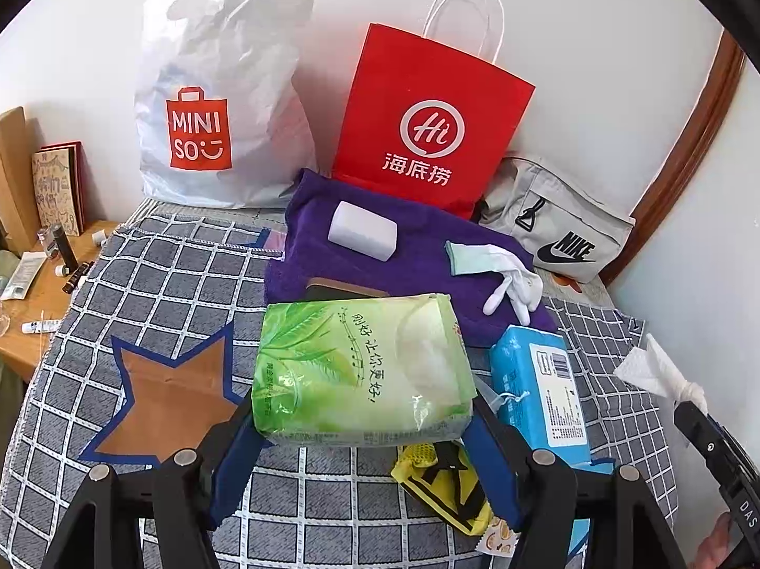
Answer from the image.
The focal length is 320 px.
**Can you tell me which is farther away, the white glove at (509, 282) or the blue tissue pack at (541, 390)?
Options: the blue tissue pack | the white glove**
the white glove

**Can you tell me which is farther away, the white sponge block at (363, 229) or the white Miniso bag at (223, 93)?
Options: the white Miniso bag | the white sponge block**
the white sponge block

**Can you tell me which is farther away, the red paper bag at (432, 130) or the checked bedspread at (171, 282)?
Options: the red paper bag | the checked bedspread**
the red paper bag

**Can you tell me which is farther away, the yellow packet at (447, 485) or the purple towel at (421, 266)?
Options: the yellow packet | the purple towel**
the purple towel

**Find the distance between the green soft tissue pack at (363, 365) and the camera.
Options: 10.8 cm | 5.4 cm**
10.8 cm

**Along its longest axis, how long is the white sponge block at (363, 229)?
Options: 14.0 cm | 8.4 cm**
8.4 cm

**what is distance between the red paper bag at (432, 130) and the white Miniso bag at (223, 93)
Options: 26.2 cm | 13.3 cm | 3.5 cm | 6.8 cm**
26.2 cm

